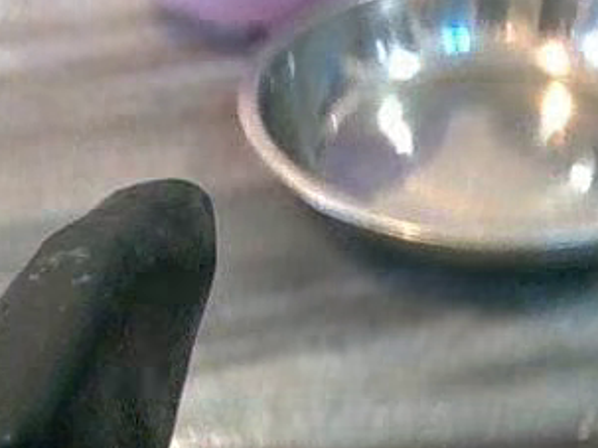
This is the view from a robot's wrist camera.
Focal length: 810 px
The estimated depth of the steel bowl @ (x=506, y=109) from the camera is 24.5cm.
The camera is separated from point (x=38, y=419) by 6.2cm.
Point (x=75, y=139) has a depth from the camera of 27.0cm.
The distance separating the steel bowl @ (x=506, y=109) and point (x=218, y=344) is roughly 11.6cm.
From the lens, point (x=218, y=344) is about 19.6cm away.
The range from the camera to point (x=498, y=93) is 25.0cm.
